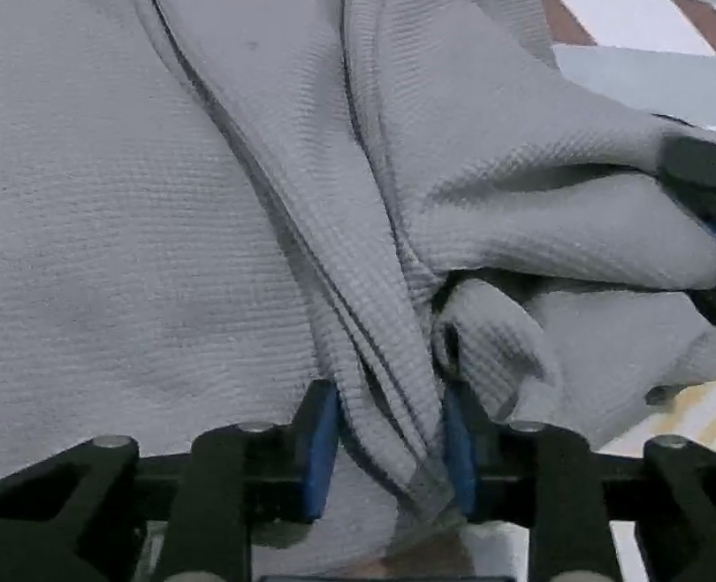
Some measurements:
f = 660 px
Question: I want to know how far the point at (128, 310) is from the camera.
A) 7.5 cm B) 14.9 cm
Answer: B

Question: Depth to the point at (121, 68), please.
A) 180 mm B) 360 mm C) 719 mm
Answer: A

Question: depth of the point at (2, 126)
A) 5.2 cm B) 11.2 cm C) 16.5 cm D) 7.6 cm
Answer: C

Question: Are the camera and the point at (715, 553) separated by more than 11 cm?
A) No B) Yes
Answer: A

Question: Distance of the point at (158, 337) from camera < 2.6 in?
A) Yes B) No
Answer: B

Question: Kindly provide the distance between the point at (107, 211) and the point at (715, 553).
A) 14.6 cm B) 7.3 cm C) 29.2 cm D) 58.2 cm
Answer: A

